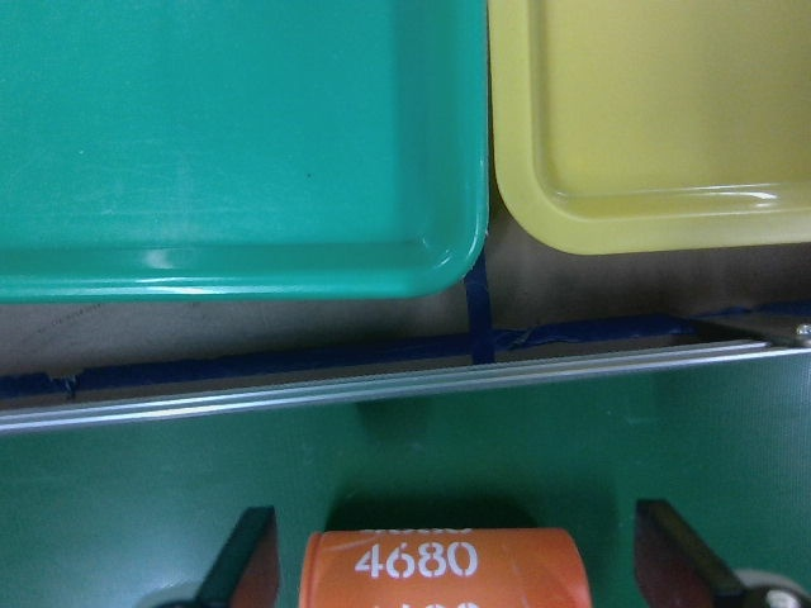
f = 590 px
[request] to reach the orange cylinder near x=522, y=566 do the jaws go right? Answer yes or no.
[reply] yes
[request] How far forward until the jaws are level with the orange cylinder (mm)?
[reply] 6 mm
